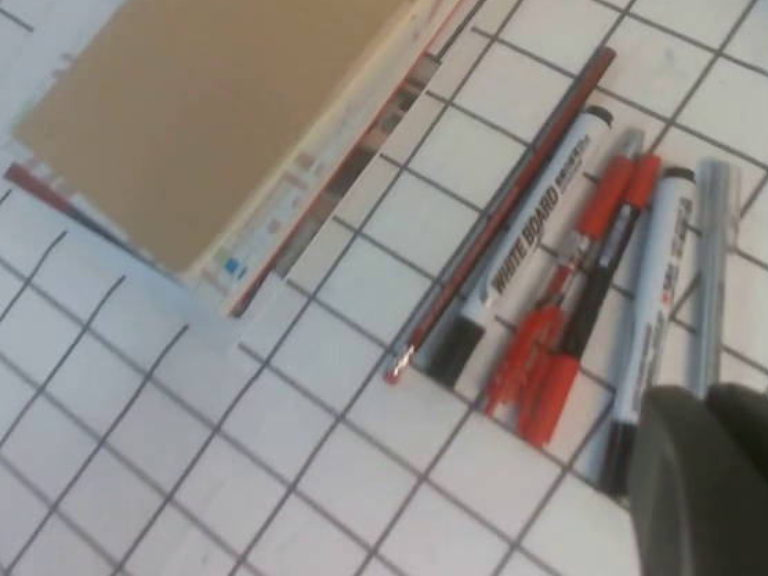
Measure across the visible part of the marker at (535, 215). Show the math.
Actual size ~ 14.5 cm
Endpoints: (435, 379), (601, 108)
Apparent size = sqrt((601 - 435)**2 + (379 - 108)**2) = 318 px
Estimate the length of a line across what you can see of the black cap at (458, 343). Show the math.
Actual size ~ 3.2 cm
Endpoints: (437, 380), (472, 320)
Apparent size = sqrt((472 - 437)**2 + (380 - 320)**2) = 69 px
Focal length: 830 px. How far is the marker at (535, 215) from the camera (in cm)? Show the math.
Distance from the camera = focal length * actual size / apparent size = 830 * 14.5 / 318 = 37.8 cm
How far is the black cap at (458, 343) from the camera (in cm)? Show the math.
Distance from the camera = focal length * actual size / apparent size = 830 * 3.2 / 69 = 38.5 cm
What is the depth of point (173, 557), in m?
0.392
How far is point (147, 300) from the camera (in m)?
0.434
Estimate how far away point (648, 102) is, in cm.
39.0
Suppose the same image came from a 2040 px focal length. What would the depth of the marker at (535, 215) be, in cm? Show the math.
Distance from the camera = focal length * actual size / apparent size = 2040 * 14.5 / 318 = 93.0 cm
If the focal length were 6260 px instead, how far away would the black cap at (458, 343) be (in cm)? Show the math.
Distance from the camera = focal length * actual size / apparent size = 6260 * 3.2 / 69 = 290.3 cm
